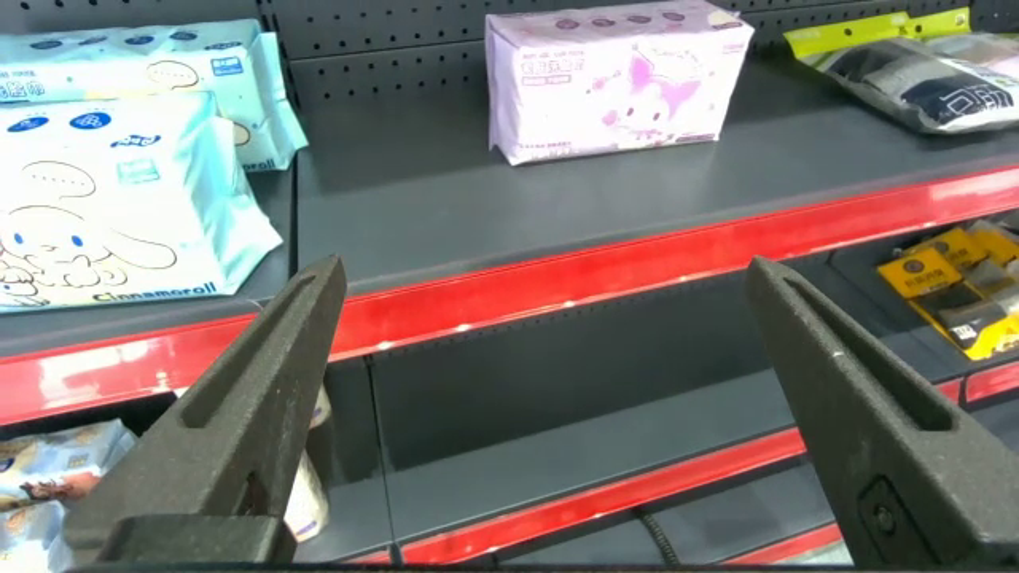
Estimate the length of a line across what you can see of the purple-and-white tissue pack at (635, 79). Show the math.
Physical size ≈ 21.0 cm
Edges: (490, 91), (737, 71)
Apparent size = √((737 - 490)² + (91 - 71)²) = 248 px
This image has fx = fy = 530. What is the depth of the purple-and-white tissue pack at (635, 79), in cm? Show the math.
Distance from the camera = focal length · physical size / apparent size = 530 · 21.0 / 248 = 44.9 cm
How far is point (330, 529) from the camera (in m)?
0.642
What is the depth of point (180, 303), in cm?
33.0
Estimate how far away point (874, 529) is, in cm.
8.4
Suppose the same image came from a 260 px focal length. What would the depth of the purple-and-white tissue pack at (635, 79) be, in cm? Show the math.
Distance from the camera = focal length · physical size / apparent size = 260 · 21.0 / 248 = 22.0 cm
